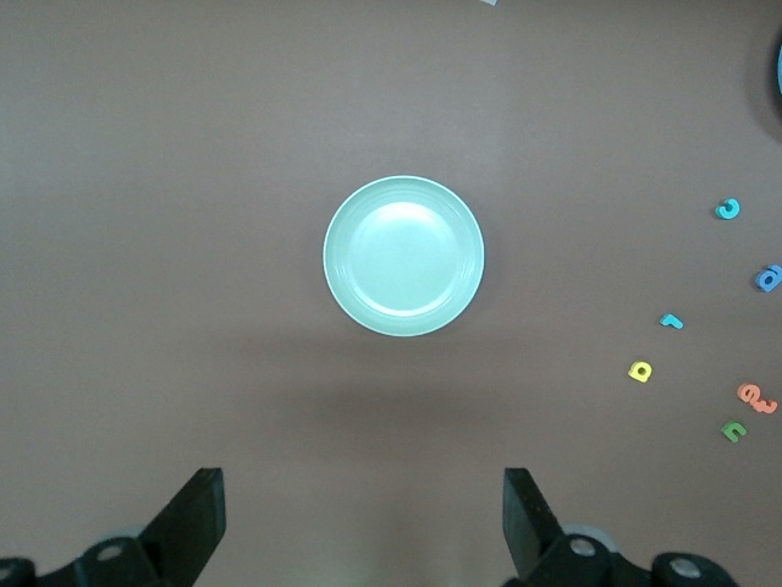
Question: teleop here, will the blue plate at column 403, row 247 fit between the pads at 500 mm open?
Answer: yep

